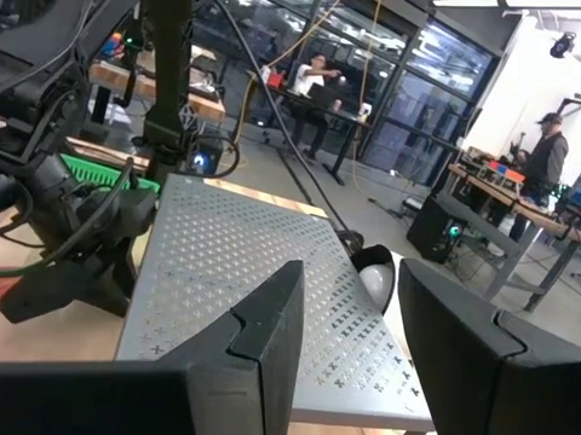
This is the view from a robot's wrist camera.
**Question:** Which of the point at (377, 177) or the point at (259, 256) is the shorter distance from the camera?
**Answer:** the point at (259, 256)

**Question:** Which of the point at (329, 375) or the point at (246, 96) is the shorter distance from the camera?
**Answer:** the point at (329, 375)

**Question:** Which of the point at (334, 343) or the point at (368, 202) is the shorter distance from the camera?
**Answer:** the point at (334, 343)

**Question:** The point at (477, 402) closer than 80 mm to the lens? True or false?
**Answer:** true

